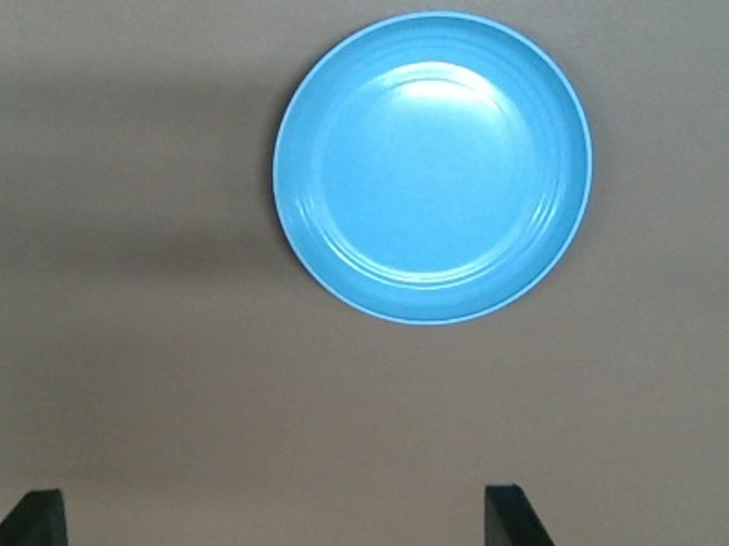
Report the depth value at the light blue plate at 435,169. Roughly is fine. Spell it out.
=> Forty-six centimetres.
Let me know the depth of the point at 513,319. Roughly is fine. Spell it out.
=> Fifty centimetres.
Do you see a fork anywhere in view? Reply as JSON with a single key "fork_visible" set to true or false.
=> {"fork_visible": false}
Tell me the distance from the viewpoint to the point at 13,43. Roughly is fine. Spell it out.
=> Forty-two centimetres.
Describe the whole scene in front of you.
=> A single shiny blue plate lies on a plain brownish-grey surface, with light reflecting off its rim and centre. Soft shadows stretch to the left of it, and the rest of the surface is empty. Two dark gripper fingers poke in at the bottom of the view.
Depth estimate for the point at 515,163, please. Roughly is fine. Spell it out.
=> Forty-six centimetres.
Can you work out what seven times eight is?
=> Fifty-six
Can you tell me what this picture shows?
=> It shows a round blue plate on a plain brownish-grey surface, with the dark tips of my gripper at the bottom edge.
